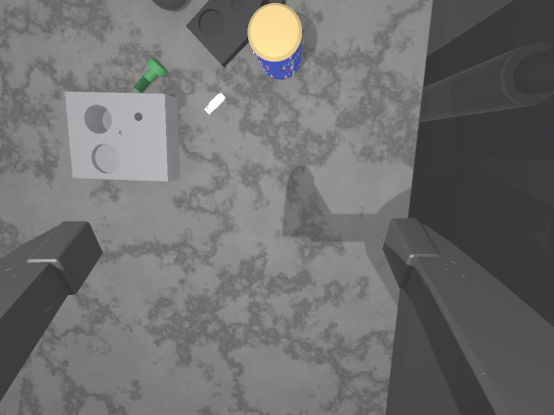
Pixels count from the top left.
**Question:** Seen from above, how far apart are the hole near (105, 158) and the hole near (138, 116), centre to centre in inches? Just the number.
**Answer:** 3.4

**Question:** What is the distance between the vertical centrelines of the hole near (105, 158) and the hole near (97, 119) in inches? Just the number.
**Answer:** 2.4

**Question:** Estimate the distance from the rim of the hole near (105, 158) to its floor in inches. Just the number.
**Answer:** 0.4

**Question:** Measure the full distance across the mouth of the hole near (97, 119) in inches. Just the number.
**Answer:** 1.7

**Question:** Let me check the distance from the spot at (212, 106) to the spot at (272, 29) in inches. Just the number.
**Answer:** 6.8

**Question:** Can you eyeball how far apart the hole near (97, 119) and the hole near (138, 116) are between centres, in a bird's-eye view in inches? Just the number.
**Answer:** 2.5

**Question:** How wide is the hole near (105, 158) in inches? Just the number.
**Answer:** 1.9

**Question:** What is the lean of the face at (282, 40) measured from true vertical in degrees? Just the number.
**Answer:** 90

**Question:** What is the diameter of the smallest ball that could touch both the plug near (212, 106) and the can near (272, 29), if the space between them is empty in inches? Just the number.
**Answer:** 2.9

